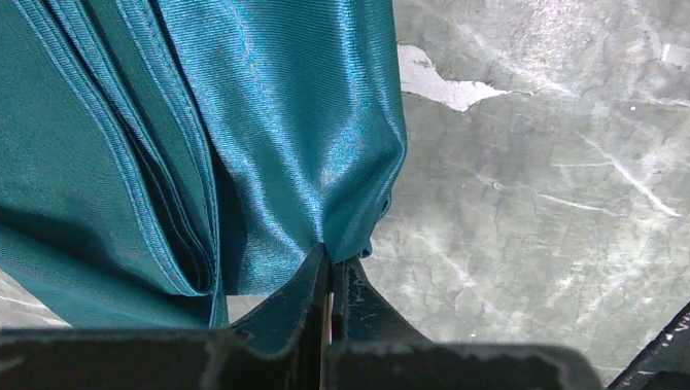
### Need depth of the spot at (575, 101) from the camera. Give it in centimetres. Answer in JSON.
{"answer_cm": 12.5}

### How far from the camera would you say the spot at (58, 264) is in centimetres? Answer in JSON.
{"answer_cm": 18.8}

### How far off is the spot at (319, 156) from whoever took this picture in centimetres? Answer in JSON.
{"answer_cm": 14.3}

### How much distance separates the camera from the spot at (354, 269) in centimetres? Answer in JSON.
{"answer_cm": 11.6}

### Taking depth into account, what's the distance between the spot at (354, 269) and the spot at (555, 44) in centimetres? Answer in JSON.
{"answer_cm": 7.9}

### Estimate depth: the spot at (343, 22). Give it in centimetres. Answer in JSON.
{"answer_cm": 11.5}

